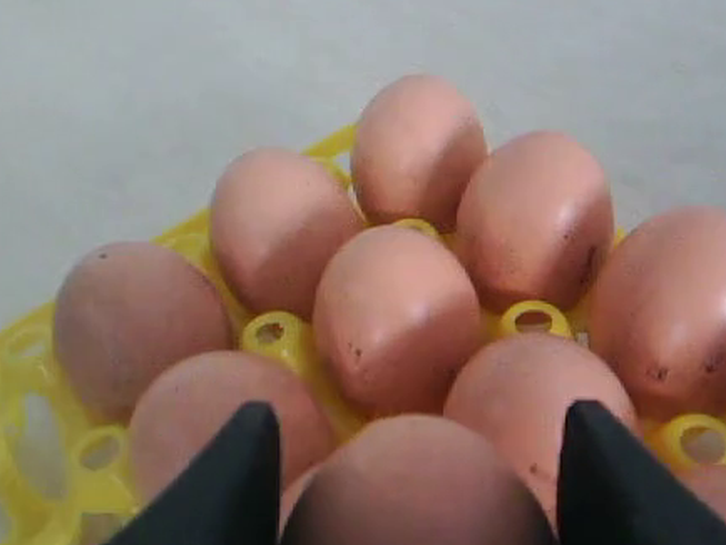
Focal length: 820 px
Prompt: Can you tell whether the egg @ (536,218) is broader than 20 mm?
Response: yes

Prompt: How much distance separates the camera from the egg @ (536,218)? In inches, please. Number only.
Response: 8.3

